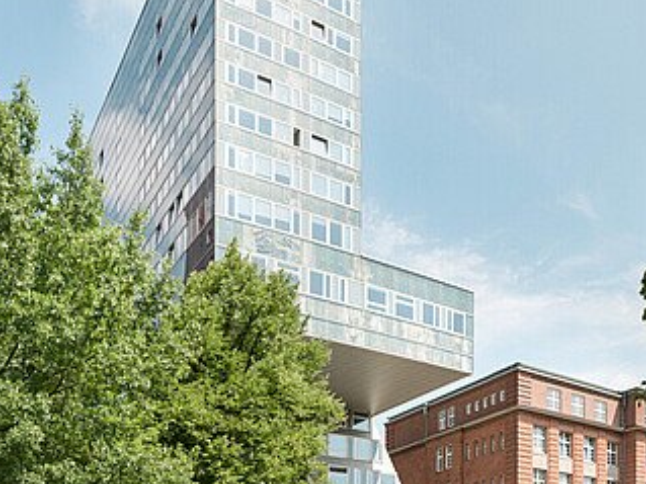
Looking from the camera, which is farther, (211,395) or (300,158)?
(300,158)

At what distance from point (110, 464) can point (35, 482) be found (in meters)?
1.91

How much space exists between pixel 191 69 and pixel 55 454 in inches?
1886

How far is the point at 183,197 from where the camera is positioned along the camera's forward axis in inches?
2671

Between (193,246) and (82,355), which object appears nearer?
(82,355)

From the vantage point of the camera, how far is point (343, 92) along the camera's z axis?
70.0 metres

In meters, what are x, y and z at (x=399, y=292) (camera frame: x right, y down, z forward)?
(4.63, 3.03, 66.40)

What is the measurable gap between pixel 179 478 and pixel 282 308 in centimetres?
1547

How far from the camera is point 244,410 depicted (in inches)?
1393

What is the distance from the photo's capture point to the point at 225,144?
61.6m

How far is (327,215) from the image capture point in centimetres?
6611

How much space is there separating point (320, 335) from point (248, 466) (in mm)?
26764

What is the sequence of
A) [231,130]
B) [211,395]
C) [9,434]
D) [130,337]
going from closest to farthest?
1. [9,434]
2. [130,337]
3. [211,395]
4. [231,130]

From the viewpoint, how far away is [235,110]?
206ft

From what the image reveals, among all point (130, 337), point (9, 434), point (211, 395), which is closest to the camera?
point (9, 434)

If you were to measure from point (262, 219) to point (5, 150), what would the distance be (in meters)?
37.7

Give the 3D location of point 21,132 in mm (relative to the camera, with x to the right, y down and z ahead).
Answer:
(-6848, -2477, 26022)

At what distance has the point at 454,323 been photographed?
6890cm

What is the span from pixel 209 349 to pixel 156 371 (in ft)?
32.1

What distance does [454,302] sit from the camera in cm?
6927

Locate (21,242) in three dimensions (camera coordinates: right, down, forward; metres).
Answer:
(-6.21, 0.01, 23.48)

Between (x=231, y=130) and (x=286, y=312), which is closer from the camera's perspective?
(x=286, y=312)

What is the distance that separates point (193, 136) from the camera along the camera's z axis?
66.3m
